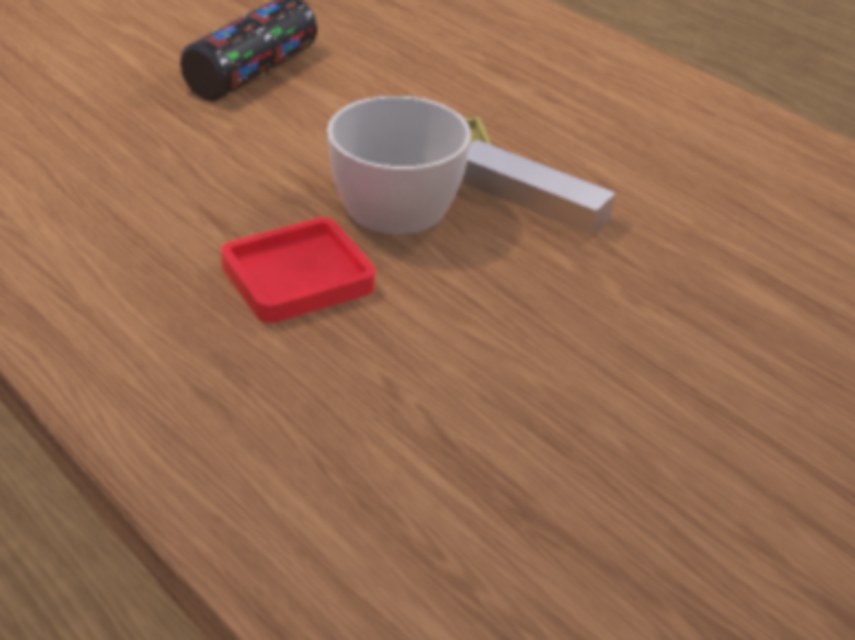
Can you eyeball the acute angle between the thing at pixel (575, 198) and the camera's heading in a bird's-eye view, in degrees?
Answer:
58
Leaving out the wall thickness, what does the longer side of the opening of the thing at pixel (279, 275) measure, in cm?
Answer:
7.7
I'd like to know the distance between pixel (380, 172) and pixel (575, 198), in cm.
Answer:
15.4
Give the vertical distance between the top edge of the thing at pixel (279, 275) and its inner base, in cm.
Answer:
0.9
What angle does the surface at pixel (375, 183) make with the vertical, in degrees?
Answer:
5
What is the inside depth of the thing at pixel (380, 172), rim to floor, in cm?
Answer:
5.9
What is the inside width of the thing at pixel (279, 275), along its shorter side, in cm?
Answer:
6.8
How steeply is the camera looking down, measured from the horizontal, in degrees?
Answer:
39
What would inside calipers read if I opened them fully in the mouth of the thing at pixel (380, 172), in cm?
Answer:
10.0
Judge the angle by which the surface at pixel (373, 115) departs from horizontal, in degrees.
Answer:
86
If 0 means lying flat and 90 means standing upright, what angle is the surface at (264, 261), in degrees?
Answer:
1
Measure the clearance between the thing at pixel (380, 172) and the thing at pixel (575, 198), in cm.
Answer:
1.4
